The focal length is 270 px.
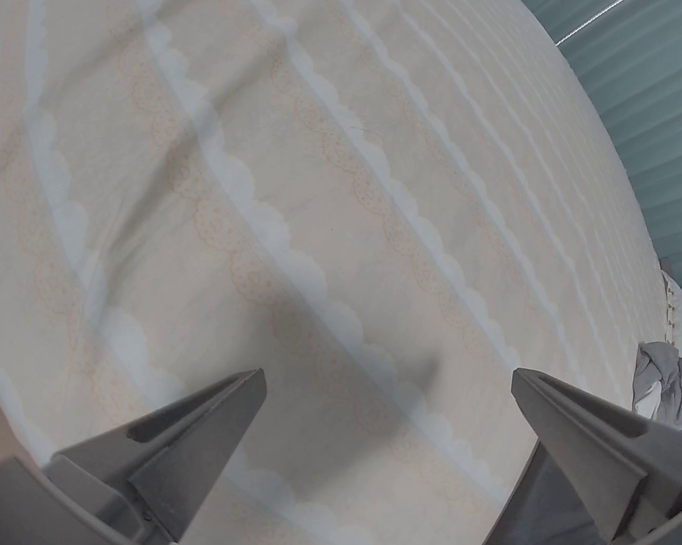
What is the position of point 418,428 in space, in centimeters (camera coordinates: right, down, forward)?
(4.0, 8.7, 13.4)

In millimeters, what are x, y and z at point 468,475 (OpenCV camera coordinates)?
(78, 137, 142)

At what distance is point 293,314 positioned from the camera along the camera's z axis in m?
0.121

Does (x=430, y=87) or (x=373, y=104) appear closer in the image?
(x=373, y=104)

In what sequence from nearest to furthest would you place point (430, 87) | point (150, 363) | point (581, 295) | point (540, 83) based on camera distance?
point (150, 363)
point (430, 87)
point (581, 295)
point (540, 83)

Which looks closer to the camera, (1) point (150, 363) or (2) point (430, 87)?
(1) point (150, 363)

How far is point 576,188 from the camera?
28.7cm

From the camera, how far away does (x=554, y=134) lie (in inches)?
11.51

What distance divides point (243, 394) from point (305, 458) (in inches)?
2.07

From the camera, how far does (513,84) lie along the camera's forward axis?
0.866 ft

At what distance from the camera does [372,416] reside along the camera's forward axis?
12.6 centimetres

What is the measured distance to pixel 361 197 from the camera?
5.70 inches

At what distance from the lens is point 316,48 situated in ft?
0.480

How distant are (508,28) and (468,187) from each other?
0.508 metres

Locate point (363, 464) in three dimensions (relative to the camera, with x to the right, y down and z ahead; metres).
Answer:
(0.008, 0.096, 0.120)

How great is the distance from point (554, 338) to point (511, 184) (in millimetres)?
153

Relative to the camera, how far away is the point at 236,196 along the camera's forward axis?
119 millimetres

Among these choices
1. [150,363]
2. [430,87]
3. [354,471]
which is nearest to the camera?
[150,363]

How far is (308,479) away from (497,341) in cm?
14.5

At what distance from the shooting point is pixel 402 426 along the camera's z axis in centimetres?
13.1

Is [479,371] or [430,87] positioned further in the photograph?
[430,87]

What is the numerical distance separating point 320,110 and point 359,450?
0.605 feet

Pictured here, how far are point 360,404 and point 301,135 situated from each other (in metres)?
0.142
